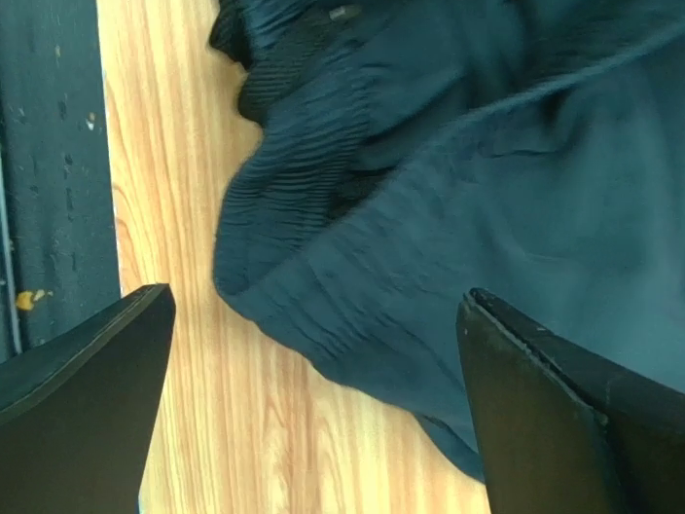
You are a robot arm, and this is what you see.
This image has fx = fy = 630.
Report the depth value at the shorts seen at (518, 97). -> 19.3 centimeters
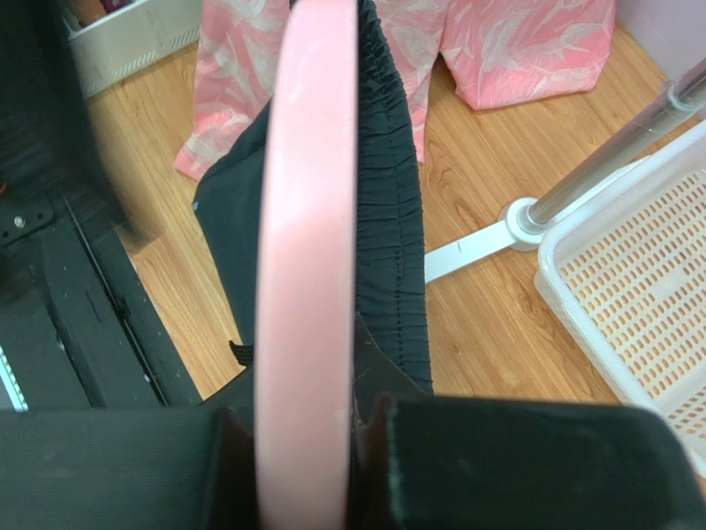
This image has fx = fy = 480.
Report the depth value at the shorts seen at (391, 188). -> 18.7 centimeters
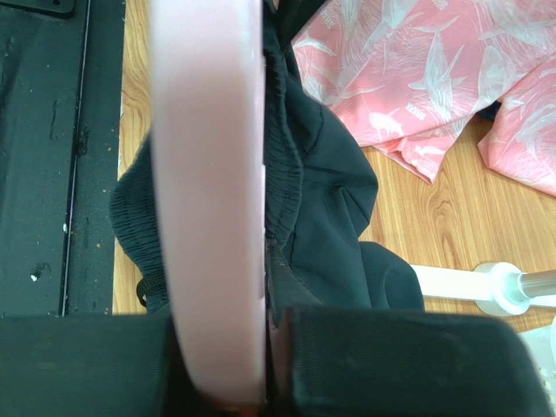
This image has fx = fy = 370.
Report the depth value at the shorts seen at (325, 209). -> 33.0 centimeters
